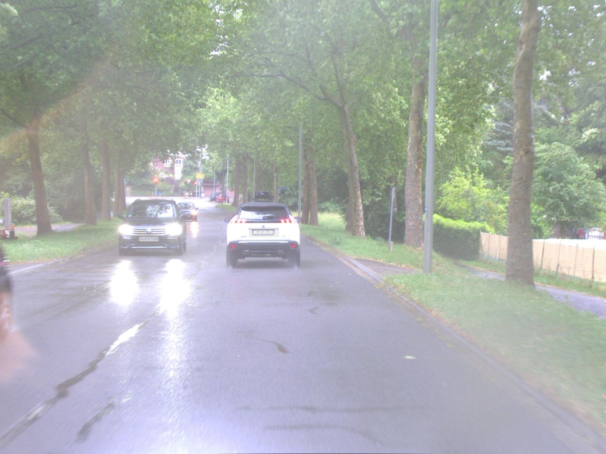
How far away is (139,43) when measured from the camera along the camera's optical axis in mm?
45564

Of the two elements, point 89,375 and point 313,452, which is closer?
point 313,452

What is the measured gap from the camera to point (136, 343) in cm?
1412

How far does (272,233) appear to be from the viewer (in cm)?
2977

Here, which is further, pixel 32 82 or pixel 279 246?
pixel 32 82

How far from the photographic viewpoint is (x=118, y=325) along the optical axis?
1604cm

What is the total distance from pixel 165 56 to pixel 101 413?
40462 millimetres

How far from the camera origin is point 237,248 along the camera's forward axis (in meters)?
29.8

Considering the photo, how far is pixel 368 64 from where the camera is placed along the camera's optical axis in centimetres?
4863

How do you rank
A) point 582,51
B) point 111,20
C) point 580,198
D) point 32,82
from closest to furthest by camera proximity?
point 582,51 < point 111,20 < point 32,82 < point 580,198

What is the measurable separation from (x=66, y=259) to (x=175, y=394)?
24010mm

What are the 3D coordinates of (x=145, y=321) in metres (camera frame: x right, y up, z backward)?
(-2.03, -1.20, -16.71)

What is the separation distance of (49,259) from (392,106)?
19468 millimetres

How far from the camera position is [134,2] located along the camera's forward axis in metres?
39.5

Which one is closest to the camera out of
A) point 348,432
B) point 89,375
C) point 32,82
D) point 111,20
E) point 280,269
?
point 348,432

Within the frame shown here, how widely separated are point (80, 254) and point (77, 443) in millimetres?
28137

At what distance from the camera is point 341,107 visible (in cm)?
5735

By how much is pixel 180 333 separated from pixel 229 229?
14.6 m

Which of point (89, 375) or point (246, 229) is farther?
point (246, 229)

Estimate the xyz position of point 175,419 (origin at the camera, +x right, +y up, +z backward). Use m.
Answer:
(-0.90, -1.34, -9.12)

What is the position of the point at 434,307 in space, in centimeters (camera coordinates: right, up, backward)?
(188, -114, -1855)

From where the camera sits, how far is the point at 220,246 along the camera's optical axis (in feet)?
97.9

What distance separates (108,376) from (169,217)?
2638 cm
